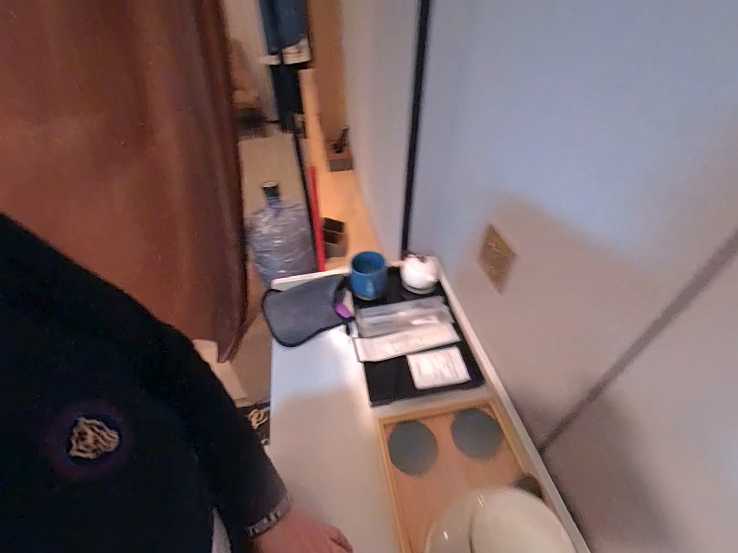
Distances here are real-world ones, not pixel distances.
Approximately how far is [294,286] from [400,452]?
38.5cm

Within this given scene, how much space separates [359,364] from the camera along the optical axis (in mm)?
595

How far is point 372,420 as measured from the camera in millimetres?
532

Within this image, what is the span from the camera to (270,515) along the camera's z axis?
0.361 m

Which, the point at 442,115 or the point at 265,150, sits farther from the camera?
the point at 265,150

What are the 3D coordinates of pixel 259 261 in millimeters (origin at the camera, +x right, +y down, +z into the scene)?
(-307, -42, 925)

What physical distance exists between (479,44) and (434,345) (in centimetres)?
50.3

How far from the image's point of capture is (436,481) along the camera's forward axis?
476 millimetres

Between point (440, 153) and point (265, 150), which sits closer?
point (440, 153)

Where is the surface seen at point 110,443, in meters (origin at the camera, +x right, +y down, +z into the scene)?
(-0.137, 0.089, 0.175)

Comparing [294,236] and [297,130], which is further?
[294,236]

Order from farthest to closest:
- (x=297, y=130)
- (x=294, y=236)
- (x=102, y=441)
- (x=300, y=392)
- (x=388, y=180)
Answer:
(x=388, y=180) > (x=294, y=236) > (x=297, y=130) > (x=300, y=392) > (x=102, y=441)

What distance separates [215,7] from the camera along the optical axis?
0.322 metres

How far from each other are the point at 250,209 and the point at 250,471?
672 millimetres

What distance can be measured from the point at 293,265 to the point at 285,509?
0.641m

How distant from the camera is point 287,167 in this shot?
2.802ft

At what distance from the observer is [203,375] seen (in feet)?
1.192

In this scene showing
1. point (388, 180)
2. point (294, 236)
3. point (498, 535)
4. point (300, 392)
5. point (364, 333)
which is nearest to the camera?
point (498, 535)

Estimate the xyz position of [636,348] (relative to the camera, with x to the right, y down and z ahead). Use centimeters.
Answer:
(25.2, 6.7, 31.1)

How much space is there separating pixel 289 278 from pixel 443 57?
494 mm

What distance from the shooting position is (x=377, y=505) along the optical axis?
461mm

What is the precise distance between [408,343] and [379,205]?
625 millimetres

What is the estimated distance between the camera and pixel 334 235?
0.968 m
